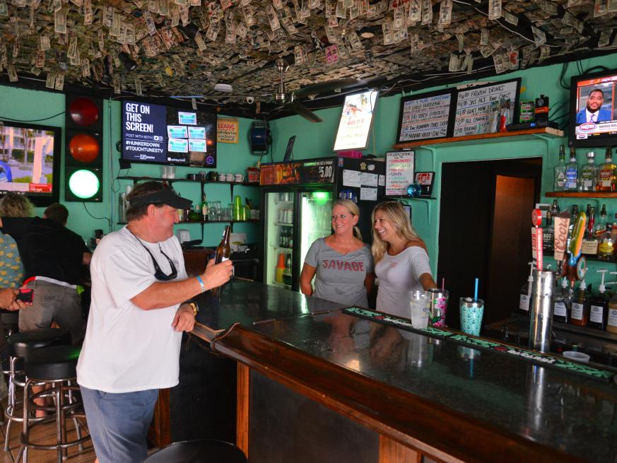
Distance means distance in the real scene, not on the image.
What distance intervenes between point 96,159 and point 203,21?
115 inches

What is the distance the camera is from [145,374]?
213cm

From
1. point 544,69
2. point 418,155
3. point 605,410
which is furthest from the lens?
point 418,155

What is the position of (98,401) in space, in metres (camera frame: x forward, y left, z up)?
(2.10, 0.94, -0.76)

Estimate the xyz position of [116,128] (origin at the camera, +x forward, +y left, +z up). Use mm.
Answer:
(5875, 2403, 1291)

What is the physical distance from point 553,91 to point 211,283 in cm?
323

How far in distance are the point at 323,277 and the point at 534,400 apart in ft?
6.88

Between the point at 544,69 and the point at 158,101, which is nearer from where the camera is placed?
the point at 544,69

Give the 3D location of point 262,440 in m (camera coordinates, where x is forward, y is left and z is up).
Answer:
(2.09, 0.21, -0.93)

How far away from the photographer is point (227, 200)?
268 inches

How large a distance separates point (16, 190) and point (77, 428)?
3.20 metres

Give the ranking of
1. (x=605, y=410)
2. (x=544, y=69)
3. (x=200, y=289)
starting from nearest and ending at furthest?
(x=605, y=410) < (x=200, y=289) < (x=544, y=69)

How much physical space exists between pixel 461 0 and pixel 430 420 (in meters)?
2.75

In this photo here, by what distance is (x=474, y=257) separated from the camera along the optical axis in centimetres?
502

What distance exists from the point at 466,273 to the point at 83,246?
148 inches

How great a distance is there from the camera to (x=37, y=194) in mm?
5344

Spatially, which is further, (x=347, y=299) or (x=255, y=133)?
(x=255, y=133)

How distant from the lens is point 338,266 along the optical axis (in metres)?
3.32

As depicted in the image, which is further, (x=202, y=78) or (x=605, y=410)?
(x=202, y=78)

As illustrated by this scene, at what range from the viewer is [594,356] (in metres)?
2.91

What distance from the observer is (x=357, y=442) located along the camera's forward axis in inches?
64.1

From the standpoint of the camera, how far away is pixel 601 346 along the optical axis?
2.92 meters

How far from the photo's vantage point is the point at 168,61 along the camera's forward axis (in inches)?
182
